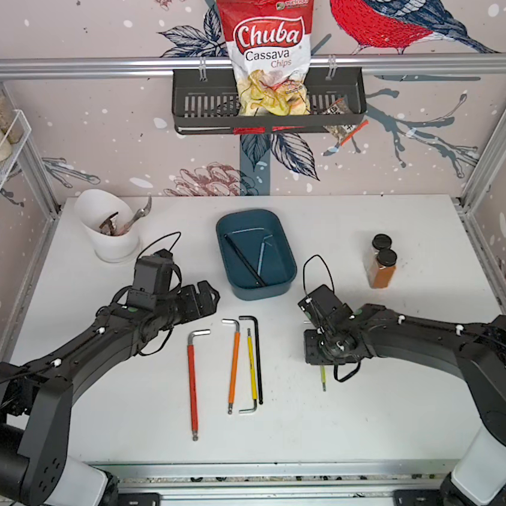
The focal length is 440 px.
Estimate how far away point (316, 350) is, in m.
0.849
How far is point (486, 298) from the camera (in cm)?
104.2
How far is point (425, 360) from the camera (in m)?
0.575
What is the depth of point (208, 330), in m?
0.978
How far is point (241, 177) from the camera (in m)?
1.234
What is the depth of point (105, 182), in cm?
123.1
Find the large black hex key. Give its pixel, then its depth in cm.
(259, 368), 92.2 cm
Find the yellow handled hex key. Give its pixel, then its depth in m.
(249, 341), 0.963 m
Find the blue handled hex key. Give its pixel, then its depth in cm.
(260, 260), 109.9 cm
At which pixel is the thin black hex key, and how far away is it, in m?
(258, 279), 1.062 m
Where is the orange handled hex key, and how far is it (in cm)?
(236, 359), 93.4 cm
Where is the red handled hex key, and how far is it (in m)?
(190, 345), 0.957 m
